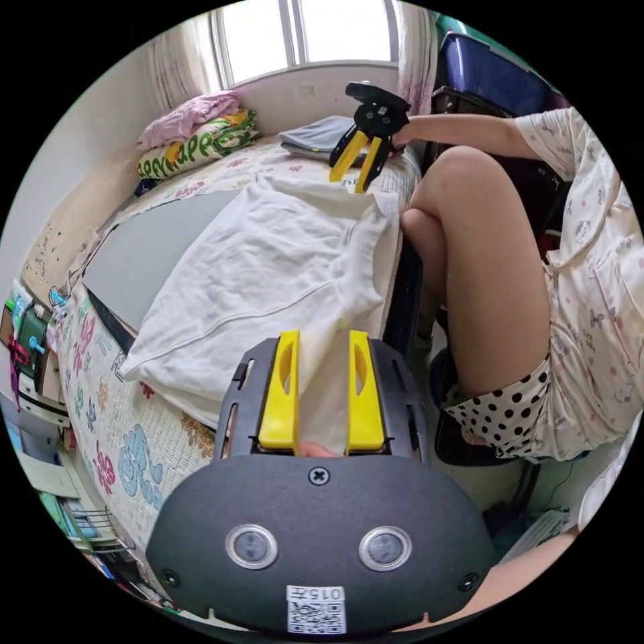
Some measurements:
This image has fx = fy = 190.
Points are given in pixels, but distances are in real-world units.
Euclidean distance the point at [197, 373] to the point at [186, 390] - 31 mm
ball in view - no
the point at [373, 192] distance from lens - 389 mm
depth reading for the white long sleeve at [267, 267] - 287 mm
